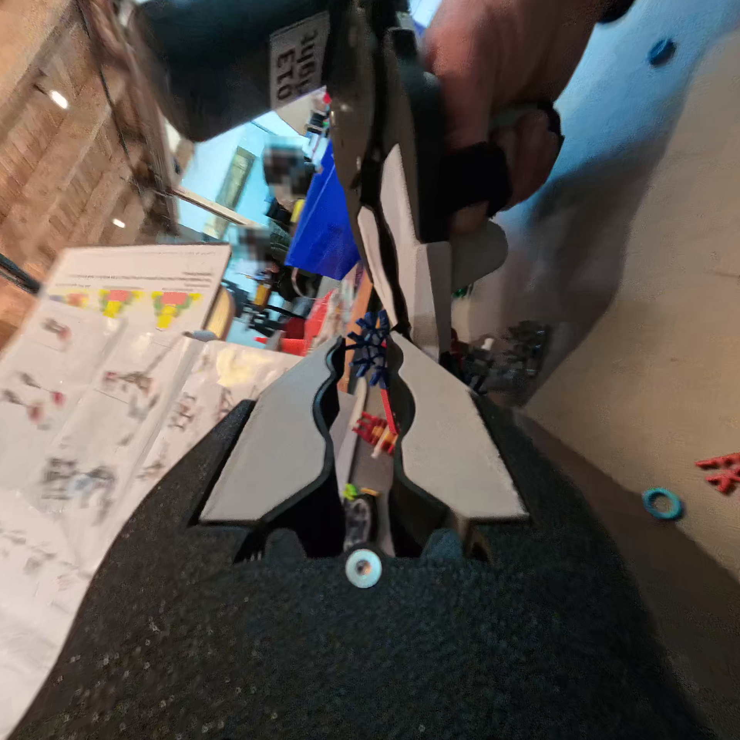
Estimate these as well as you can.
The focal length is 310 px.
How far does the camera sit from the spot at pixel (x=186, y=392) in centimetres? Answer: 24.7 centimeters.
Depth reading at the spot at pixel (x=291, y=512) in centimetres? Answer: 6.5 centimeters.
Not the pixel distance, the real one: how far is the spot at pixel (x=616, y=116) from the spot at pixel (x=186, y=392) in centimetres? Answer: 32.8 centimeters.
